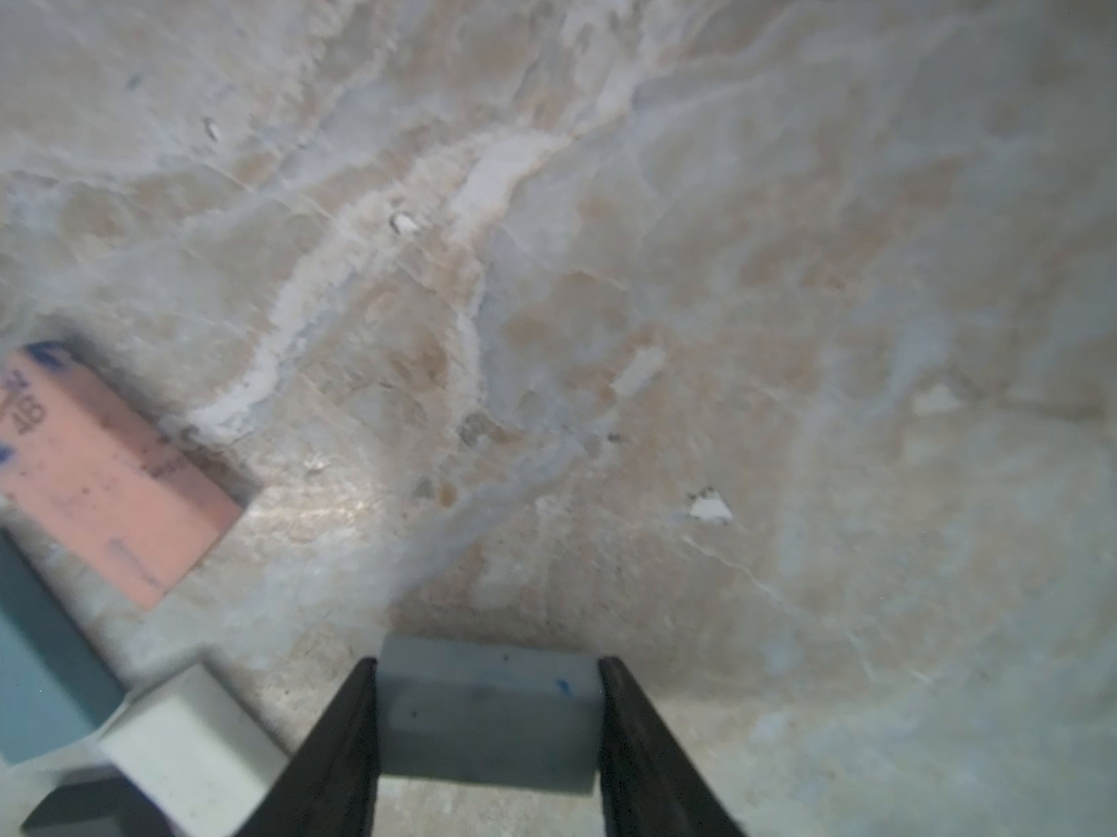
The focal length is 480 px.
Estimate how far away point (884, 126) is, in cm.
7.7
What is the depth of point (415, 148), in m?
0.079
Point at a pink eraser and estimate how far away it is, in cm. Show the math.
Pixel: (52, 439)
Endpoints: (43, 526), (140, 417)
Span in pixels = √((140 − 43)² + (526 − 417)²) = 146 px
Actual span ≈ 2.6 cm
Depth = focal length × actual span ÷ span in pixels = 480 × 2.6 ÷ 146 = 8.5 cm
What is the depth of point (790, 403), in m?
0.089
